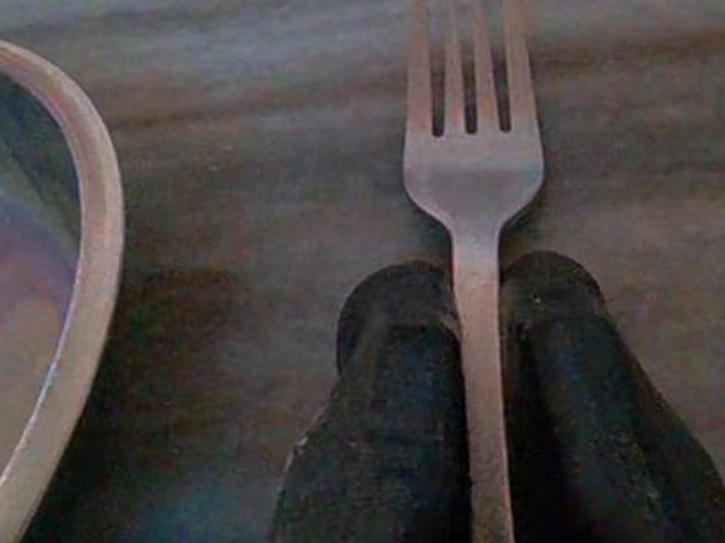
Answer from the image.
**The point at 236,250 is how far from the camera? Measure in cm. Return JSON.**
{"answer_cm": 11.3}

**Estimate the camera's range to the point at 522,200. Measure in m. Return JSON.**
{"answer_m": 0.109}

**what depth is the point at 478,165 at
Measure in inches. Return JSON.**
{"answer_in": 4.4}

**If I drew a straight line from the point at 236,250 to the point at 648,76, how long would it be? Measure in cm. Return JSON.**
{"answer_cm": 7.2}

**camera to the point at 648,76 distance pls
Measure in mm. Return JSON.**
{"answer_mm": 111}

